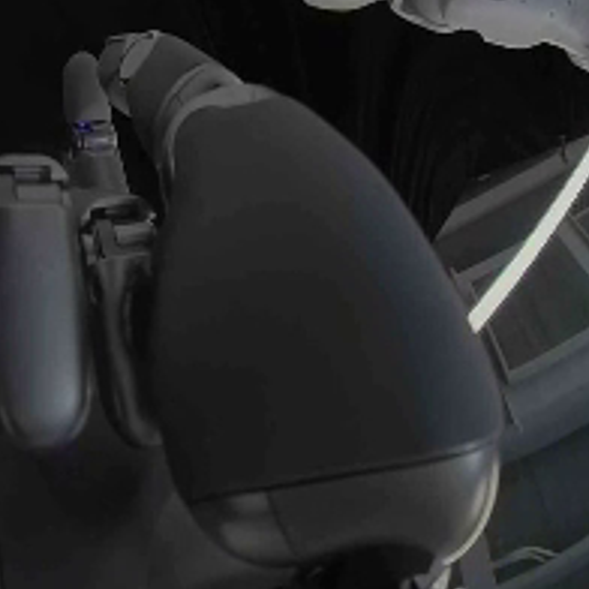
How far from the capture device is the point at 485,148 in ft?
5.423

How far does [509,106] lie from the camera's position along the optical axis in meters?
1.483

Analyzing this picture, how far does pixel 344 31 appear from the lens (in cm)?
94.0

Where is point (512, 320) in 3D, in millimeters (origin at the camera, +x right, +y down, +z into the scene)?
(1575, 221, 2830)

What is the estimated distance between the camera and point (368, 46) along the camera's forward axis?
1.015 m

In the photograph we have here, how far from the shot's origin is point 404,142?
133.5 centimetres

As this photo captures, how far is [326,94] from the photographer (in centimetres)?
102.7

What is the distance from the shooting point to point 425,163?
4.949ft

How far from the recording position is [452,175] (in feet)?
5.658

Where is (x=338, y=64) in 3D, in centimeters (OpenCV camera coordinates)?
(13.0, -46.9, 98.6)

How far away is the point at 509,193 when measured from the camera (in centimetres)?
310.3

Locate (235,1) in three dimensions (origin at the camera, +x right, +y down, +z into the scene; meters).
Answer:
(-0.119, -0.539, 0.818)
